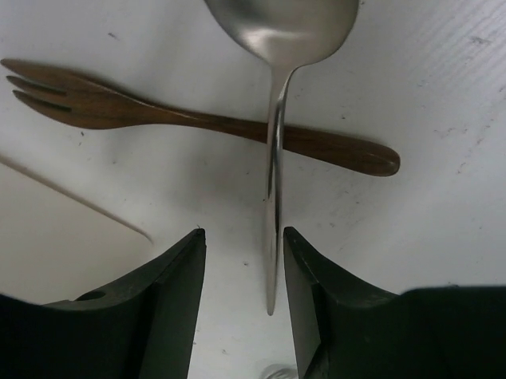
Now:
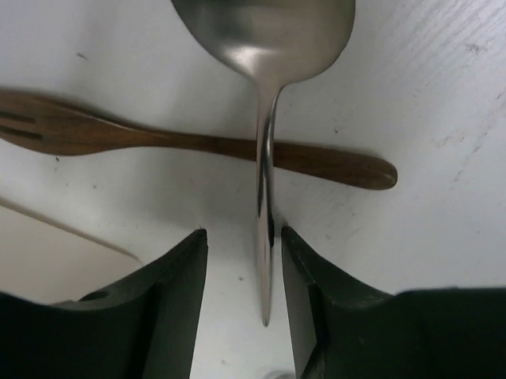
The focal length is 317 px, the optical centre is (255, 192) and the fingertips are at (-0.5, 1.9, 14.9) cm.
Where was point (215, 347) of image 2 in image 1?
[217, 335]
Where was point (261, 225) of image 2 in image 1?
[269, 208]
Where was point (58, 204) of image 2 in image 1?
[80, 178]
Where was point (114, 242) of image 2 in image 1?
[128, 220]
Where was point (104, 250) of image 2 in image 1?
[117, 227]
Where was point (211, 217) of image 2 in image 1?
[221, 199]
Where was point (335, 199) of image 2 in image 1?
[340, 186]
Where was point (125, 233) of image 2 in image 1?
[139, 211]
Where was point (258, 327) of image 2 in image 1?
[262, 315]
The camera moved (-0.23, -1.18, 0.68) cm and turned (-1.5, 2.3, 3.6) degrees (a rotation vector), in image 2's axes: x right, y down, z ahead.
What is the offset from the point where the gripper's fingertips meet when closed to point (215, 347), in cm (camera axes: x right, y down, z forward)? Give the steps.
In image 1: (217, 335)
Lens distortion: small
Without the rotation = (217, 335) rotated by (1.5, -2.3, -3.6) degrees = (213, 328)
Parallax in y = 328 - 347 = -19 px
Pixels from centre = 328 - 192 = 136 px
Depth = (focal length × move down - pixels from centre × move ahead) / parallax = (317 × (-1.18) - 136 × 0.68) / (-19) = (-374.06 - 92.48) / (-19) = -466.54 / (-19) = 24.6 cm
Right of the camera = (x - centre x) × depth / focal length = (215 - 255) × 24.6 / 317 = -3.1 cm
Down from the camera = (y - centre y) × depth / focal length = (347 - 192) × 24.6 / 317 = 12.0 cm
Offset = (right, down, depth) - fingertips = (-3.1, 12.0, 24.6) - (-0.5, 1.9, 14.9) = (-2.6, 10.1, 9.7) cm
Between the fingers? no
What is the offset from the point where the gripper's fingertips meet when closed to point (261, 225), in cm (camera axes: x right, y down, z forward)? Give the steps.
In image 1: (269, 208)
Lens distortion: small
Without the rotation = (269, 208) rotated by (1.5, -2.3, -3.6) degrees = (257, 199)
Parallax in y = 199 - 225 = -26 px
Pixels from centre = 199 - 192 = 7 px
Depth = (focal length × move down - pixels from centre × move ahead) / parallax = (317 × (-1.18) - 7 × 0.68) / (-26) = (-374.06 - 4.76) / (-26) = -378.82 / (-26) = 14.6 cm
Right of the camera = (x - centre x) × depth / focal length = (261 - 255) × 14.6 / 317 = 0.3 cm
Down from the camera = (y - centre y) × depth / focal length = (225 - 192) × 14.6 / 317 = 1.5 cm
Offset = (right, down, depth) - fingertips = (0.3, 1.5, 14.6) - (-0.5, 1.9, 14.9) = (0.8, -0.4, -0.3) cm
Between the fingers? yes
